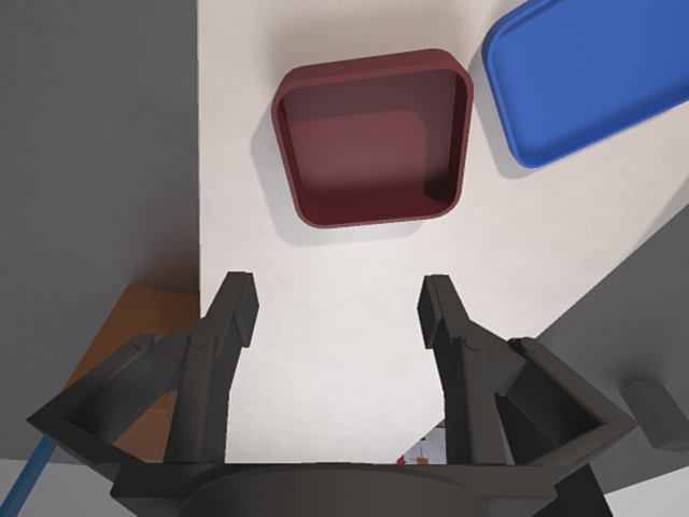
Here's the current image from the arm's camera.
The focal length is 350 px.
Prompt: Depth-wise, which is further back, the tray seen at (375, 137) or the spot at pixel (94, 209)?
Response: the spot at pixel (94, 209)

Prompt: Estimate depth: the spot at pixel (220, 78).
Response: 0.32m

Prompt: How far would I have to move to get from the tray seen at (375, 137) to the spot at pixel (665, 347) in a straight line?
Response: 2.68m

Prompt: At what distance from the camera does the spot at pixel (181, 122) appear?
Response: 1.17m

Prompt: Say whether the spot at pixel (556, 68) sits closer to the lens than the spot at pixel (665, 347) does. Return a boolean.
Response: true

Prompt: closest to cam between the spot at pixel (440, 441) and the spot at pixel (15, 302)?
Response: the spot at pixel (440, 441)

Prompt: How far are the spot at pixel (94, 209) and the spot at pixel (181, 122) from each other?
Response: 0.59m

